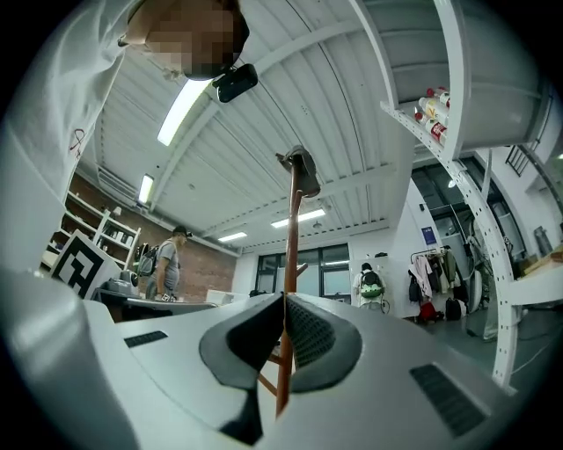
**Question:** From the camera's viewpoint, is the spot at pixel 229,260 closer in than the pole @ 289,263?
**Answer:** No

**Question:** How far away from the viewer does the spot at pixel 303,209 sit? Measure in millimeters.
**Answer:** Approximately 3024 mm

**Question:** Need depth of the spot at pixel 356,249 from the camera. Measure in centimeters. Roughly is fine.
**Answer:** Approximately 325 cm

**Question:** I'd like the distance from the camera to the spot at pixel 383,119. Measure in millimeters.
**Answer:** Approximately 1176 mm

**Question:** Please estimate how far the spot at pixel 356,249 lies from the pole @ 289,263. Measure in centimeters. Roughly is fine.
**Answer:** Approximately 352 cm

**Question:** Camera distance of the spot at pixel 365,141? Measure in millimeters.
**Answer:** Approximately 1530 mm

